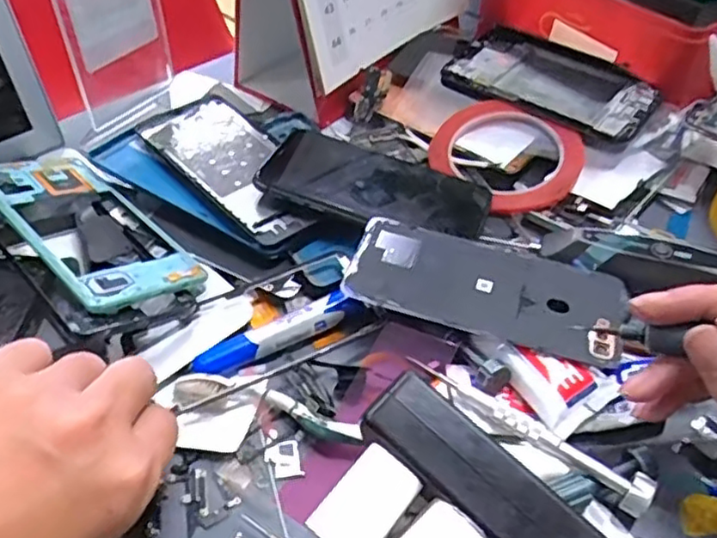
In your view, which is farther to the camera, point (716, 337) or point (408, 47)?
point (408, 47)

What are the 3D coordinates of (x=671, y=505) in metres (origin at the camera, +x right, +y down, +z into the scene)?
(0.150, 0.114, 0.317)

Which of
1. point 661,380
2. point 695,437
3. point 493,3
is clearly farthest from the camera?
point 493,3

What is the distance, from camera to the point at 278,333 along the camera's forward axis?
36.7cm

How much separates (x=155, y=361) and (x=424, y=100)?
0.30m

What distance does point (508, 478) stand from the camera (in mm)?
260

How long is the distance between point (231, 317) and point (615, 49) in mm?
380

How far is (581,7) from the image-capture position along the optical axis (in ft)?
1.78

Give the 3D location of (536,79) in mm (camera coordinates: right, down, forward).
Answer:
(140, -150, 521)

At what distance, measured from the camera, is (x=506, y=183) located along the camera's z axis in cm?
46.9

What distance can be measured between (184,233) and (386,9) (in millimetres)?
260

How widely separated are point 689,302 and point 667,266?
0.363ft

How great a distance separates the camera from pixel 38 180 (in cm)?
42.9

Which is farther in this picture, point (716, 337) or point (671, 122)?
point (671, 122)

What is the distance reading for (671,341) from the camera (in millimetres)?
295

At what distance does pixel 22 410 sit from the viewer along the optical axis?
0.755ft

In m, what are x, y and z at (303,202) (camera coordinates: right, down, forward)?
(-0.034, -0.042, 0.416)

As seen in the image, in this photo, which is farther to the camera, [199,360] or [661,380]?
[199,360]

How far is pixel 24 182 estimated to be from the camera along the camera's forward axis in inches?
16.69

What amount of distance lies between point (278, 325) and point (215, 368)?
41 millimetres

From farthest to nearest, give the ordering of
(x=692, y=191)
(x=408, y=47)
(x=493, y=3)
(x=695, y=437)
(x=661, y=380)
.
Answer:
(x=493, y=3)
(x=408, y=47)
(x=692, y=191)
(x=695, y=437)
(x=661, y=380)

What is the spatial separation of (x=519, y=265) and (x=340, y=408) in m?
0.13

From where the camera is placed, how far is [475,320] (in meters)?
0.35
